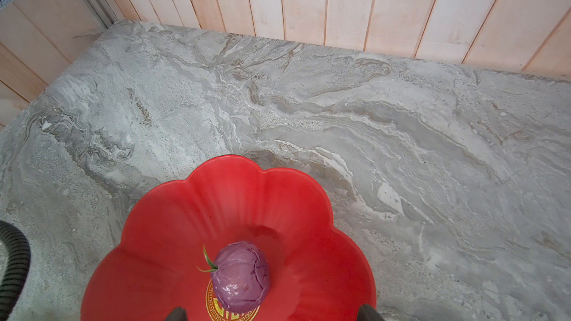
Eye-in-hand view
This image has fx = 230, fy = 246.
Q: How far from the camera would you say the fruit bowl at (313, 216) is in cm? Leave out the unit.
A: 22.6
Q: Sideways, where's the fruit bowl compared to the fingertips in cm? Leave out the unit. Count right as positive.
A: +4.4
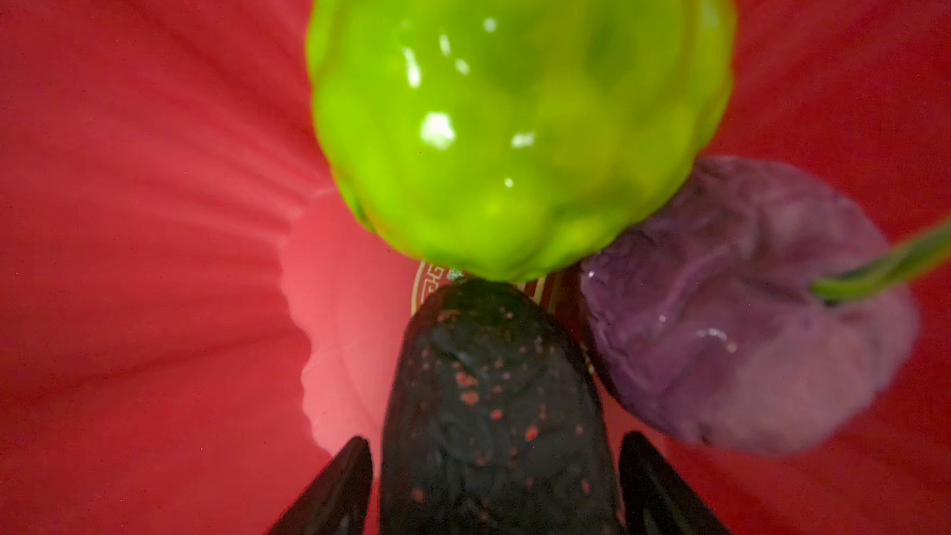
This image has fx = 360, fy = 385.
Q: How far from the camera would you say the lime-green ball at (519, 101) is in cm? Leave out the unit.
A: 3.8
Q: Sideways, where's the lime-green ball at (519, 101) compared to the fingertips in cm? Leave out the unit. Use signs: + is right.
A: +0.4
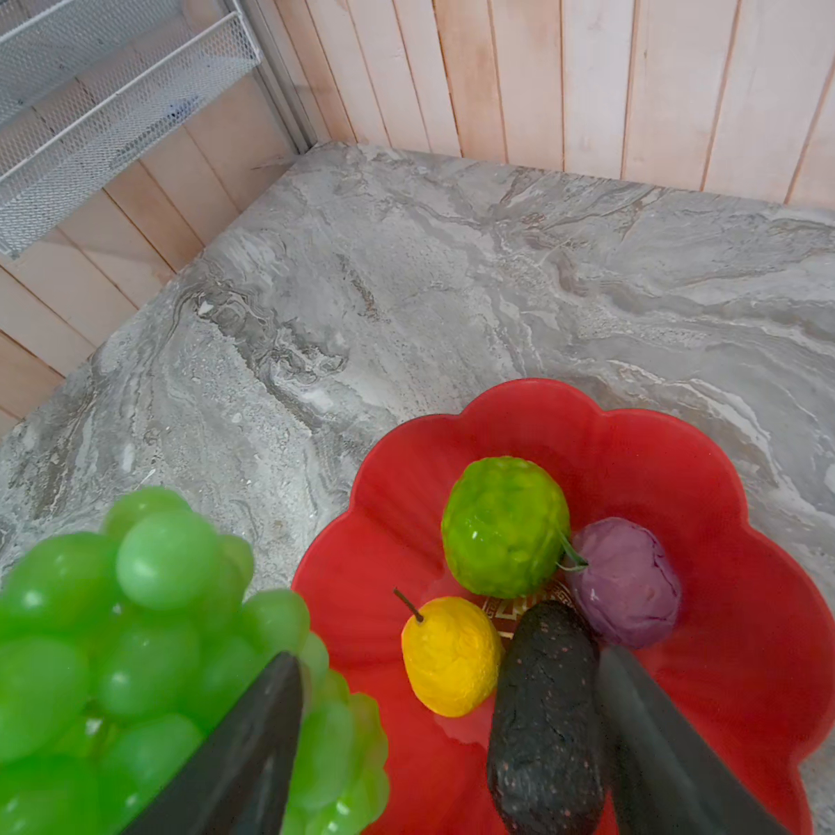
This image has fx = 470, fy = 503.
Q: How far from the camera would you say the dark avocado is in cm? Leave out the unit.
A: 19.5
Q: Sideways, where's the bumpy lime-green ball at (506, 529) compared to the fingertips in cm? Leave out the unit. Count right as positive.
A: +3.3
